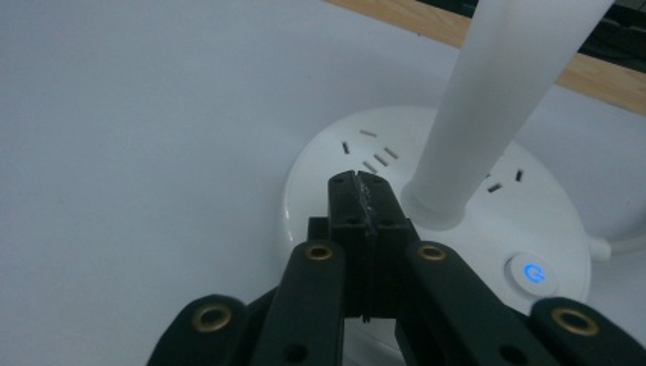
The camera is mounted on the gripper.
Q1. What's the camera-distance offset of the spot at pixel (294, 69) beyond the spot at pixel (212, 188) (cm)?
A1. 6.0

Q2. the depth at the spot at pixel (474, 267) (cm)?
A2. 11.2

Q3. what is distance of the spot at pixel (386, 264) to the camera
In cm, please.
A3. 7.5

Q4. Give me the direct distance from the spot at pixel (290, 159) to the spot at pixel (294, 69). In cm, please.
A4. 7.9

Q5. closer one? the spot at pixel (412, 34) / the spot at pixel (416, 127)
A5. spot at pixel (416, 127)

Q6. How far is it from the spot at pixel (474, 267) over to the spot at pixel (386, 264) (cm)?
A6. 5.3

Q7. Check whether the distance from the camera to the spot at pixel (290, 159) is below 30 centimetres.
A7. yes

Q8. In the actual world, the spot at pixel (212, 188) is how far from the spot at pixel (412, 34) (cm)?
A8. 19.5

